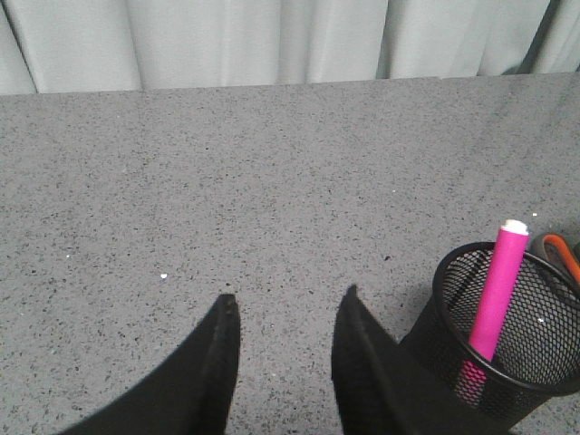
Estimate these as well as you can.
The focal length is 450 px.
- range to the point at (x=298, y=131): 47.9 centimetres
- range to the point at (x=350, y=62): 55.0 centimetres
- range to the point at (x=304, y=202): 40.6 centimetres
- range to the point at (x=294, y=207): 40.0 centimetres
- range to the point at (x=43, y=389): 27.0 centimetres
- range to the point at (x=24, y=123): 43.1 centimetres
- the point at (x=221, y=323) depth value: 9.3 centimetres
